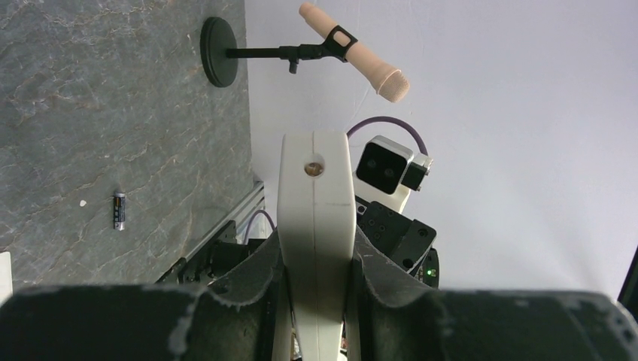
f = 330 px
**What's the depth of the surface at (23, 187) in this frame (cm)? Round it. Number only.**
26

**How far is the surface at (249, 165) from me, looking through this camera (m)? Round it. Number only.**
0.77

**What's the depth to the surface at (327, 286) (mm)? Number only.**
99

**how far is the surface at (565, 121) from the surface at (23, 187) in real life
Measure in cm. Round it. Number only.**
91

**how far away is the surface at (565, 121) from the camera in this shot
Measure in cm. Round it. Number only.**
71

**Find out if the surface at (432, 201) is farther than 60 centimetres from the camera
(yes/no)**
yes

